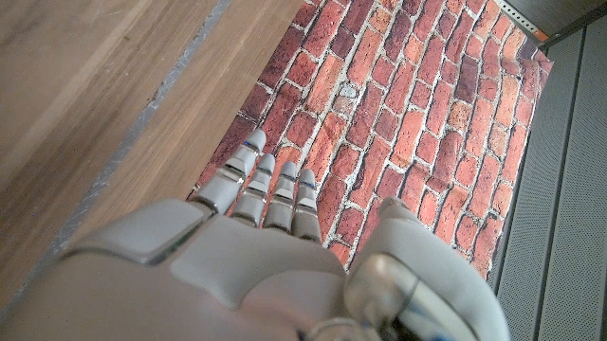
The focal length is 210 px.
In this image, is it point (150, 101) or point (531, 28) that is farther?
point (531, 28)

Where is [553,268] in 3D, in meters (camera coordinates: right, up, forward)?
(1.181, -0.402, 1.011)

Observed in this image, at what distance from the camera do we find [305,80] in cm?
56.3

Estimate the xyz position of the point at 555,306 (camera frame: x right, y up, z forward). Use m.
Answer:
(1.131, -0.542, 0.961)

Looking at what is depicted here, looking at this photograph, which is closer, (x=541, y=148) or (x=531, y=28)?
(x=541, y=148)

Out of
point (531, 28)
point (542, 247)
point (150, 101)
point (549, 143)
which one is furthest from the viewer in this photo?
point (531, 28)

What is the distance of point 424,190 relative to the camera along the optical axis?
1.948 feet

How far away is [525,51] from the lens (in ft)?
2.573

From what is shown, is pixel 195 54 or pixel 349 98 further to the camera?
pixel 349 98

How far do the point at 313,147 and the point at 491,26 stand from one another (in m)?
0.821

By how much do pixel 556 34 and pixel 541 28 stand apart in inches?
4.10

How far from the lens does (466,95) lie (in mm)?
673

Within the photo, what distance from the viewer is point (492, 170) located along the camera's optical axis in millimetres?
633

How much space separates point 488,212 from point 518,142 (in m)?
0.238

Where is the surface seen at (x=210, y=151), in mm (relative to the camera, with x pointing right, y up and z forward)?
(-212, 54, 459)

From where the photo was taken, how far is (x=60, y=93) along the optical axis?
14.5cm

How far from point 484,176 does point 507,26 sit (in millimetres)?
589

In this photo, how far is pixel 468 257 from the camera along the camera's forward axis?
1.977ft

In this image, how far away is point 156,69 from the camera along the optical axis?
0.215 meters

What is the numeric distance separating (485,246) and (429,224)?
0.193m

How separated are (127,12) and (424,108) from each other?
0.690m

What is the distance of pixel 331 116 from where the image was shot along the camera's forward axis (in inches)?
22.20

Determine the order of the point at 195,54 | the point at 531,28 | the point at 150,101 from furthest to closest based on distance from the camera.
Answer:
the point at 531,28
the point at 195,54
the point at 150,101
